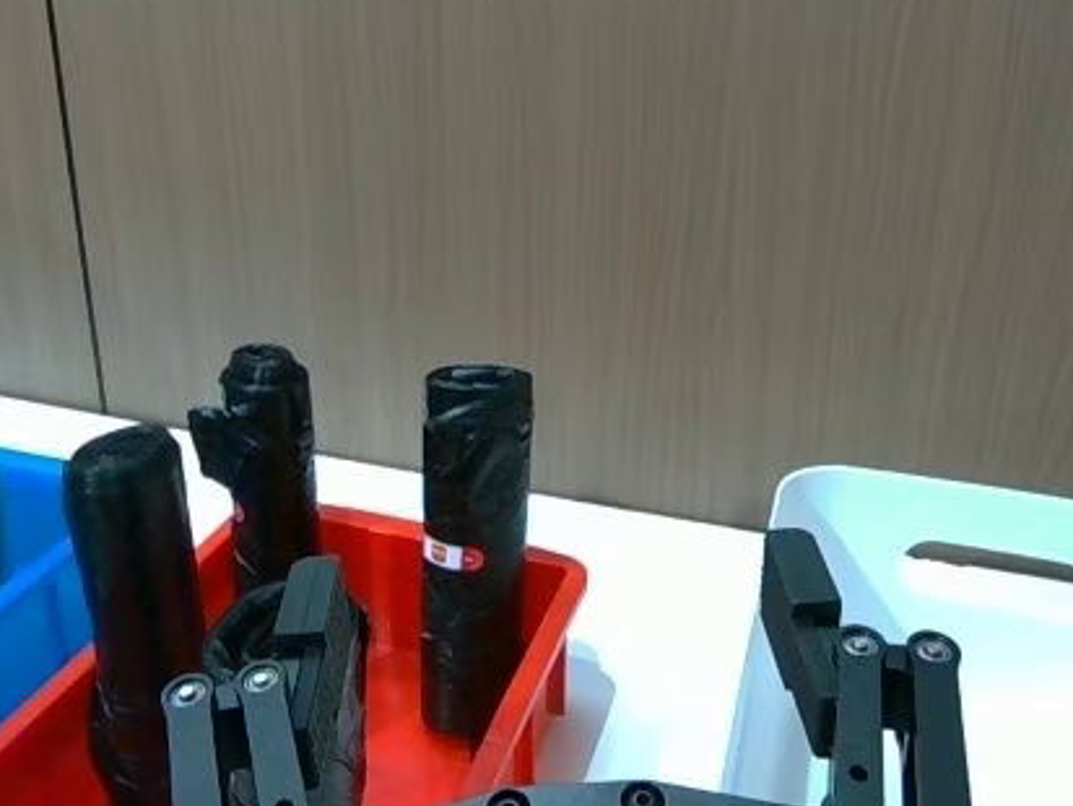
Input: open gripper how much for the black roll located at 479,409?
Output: ~4.2 centimeters.
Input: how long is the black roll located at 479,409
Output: ~16.5 centimeters.
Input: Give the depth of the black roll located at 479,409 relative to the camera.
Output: ~41.8 centimeters.
